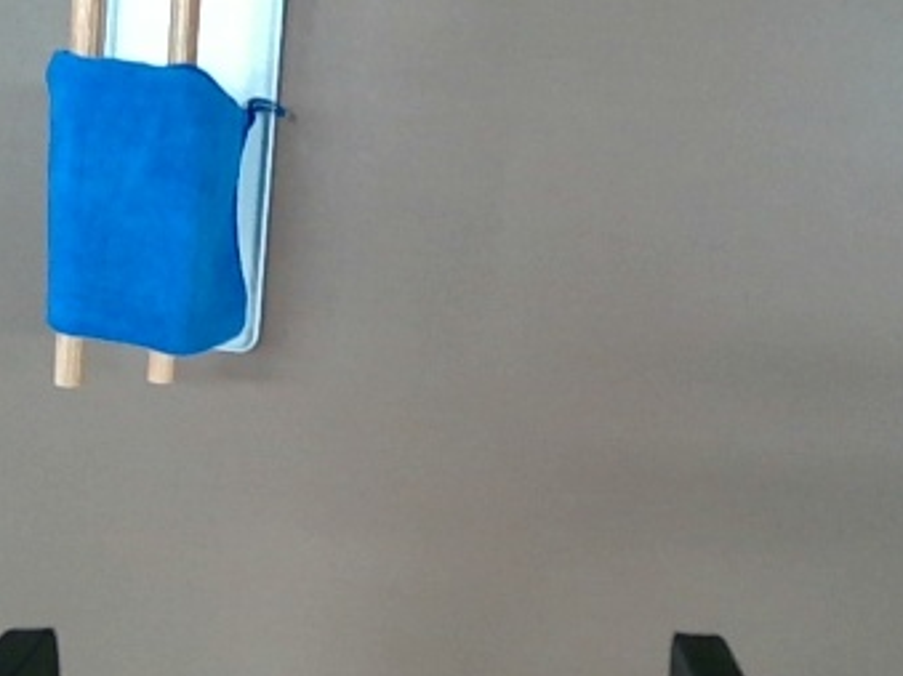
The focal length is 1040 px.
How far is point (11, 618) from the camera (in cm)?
68.7
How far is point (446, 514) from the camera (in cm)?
66.1
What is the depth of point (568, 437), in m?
0.65
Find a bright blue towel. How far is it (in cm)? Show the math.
Location: (145, 137)
Edge pixels: (145, 347), (149, 67)
Apparent span = √((149 − 145)² + (347 − 67)²) = 280 px
Actual span ≈ 14.3 cm
Depth = focal length × actual span ÷ apparent span = 1040 × 14.3 ÷ 280 = 53.1 cm
